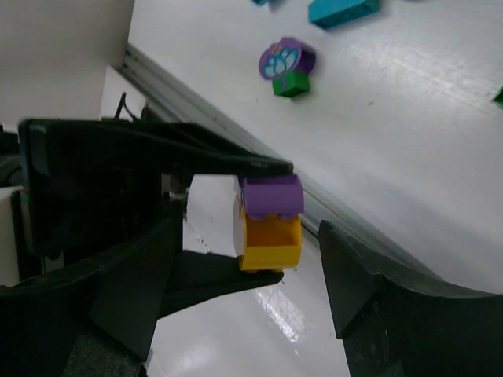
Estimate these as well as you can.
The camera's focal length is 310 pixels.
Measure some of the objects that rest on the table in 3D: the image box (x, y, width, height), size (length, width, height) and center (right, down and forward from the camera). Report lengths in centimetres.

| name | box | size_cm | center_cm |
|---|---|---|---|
| purple flower toy block | [259, 37, 57, 43] | [6.1, 4.0, 3.3] | [4.5, -15.1, 36.3] |
| green toy block | [272, 71, 38, 27] | [3.2, 2.1, 3.2] | [4.9, -12.2, 36.4] |

